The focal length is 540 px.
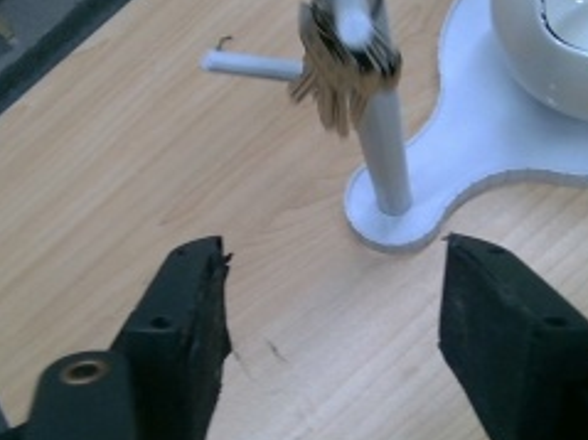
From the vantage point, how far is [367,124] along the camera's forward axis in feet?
0.728

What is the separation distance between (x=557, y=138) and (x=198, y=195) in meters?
0.222

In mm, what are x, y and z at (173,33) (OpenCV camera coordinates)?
(-93, -144, 418)

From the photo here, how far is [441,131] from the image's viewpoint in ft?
1.056

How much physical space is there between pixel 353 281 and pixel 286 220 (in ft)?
0.194

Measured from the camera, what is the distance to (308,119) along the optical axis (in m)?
0.362

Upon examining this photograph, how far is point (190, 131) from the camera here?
1.255 ft

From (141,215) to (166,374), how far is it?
0.310 meters

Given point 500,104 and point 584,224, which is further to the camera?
point 500,104

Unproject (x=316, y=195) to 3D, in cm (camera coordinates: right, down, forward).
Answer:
(1.4, -1.5, 34.1)

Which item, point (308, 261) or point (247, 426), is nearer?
point (247, 426)

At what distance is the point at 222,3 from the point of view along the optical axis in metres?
0.416

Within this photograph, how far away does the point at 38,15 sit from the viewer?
4.478 feet

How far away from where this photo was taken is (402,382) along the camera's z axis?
0.289 metres

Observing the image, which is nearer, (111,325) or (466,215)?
(466,215)

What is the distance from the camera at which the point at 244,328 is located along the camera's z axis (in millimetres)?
322

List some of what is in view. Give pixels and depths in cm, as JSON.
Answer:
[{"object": "worktop", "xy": [129, 175], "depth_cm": 38.3}, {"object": "white stand", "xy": [387, 138], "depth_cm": 23.5}]

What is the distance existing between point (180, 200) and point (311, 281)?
0.360ft
